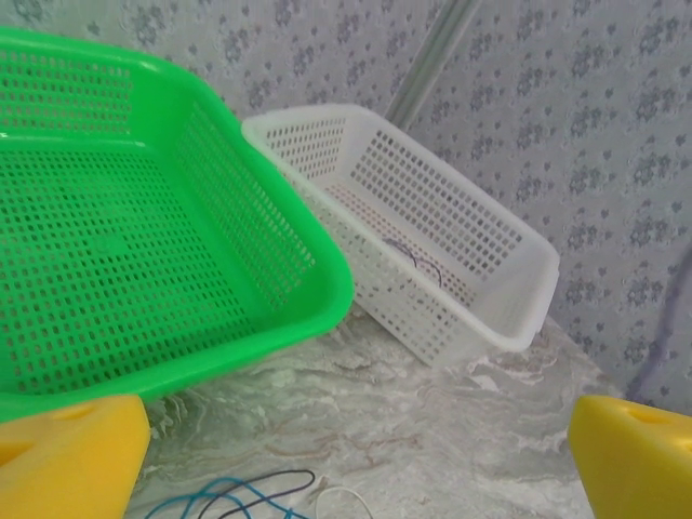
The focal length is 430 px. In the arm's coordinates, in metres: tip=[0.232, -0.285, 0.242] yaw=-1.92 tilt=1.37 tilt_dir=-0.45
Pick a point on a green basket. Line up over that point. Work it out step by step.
Green basket: at (164, 260)
Going straight down, the gripper lands: below the picture
Offset right in the picture: about -0.090 m
Offset up in the picture: about 0.250 m
Picture right, in the arm's axes = (cos(yaw), sin(yaw)) = (cos(-1.92), sin(-1.92)) = (-0.342, -0.940)
Picture up, in the arm's axes = (-sin(yaw), cos(yaw)) = (0.940, -0.342)
Move = offset right * picture right + offset up * picture up = -0.090 * (-0.342, -0.940) + 0.250 * (0.940, -0.342) = (0.266, -0.001) m
Target = tip + move = (0.232, -0.285) + (0.266, -0.001) = (0.498, -0.286) m
Length of the move = sqrt(0.266^2 + (-0.001)^2) = 0.266 m
Lined up before moving (within 0.02 m)? 0.266 >= 0.02, so no
